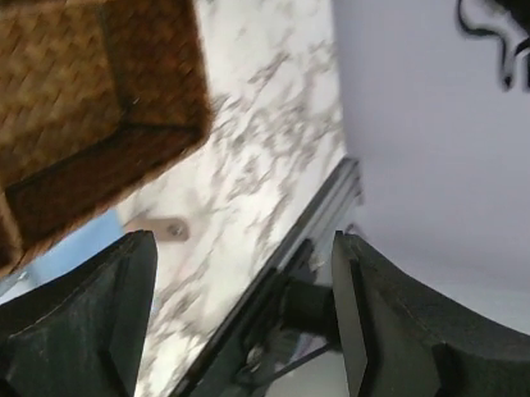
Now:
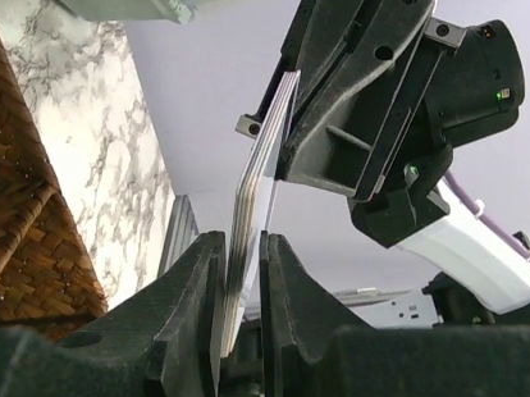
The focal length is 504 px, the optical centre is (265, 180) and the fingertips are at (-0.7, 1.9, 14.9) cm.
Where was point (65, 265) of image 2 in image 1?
[184, 69]
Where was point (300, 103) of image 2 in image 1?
out of view
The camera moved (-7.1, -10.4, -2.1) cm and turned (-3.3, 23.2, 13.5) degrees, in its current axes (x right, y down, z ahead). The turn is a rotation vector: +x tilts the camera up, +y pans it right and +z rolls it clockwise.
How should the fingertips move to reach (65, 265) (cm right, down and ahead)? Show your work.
Same point in image 1: (184, 69)
Lens distortion: small
With the camera's turn undone = (184, 69) rotated by (3.3, -23.2, -13.5) degrees = (-90, 69)
Disparity in y = 69 − 265 = -196 px
Pixels from centre = 69 − 180 = -111 px
Depth = (focal length × move down − pixels from centre × move ahead) / disparity = (504 × (-10.4) − (-111) × (-2.1)) / (-196) = (-5241.6 − 233.1) / (-196) = -5474.7 / (-196) = 27.9 cm
Right of the camera = (x − centre x) × depth / focal length = (65 − 265) × 27.9 / 504 = -11.1 cm
Down from the camera = (y − centre y) × depth / focal length = (265 − 180) × 27.9 / 504 = 4.7 cm
Offset = (right, down, depth) − fingertips = (-11.1, 4.7, 27.9) − (-0.7, 1.9, 14.9) = (-10.4, 2.8, 13.0) cm
Would the fingertips close on that exact spot? no
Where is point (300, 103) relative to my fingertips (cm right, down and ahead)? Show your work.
Same point in image 1: out of view, so can't triangulate
Depth ≈ 18.6 cm
Right of the camera = (x − centre x) × depth / focal length = (300 − 265) × 18.6 / 504 = 1.3 cm
Down from the camera = (y − centre y) × depth / focal length = (103 − 180) × 18.6 / 504 = -2.8 cm
Offset = (right, down, depth) − fingertips = (1.3, -2.8, 18.6) − (-0.7, 1.9, 14.9) = (2.0, -4.7, 3.7) cm
Would the fingertips close on that exact spot? no
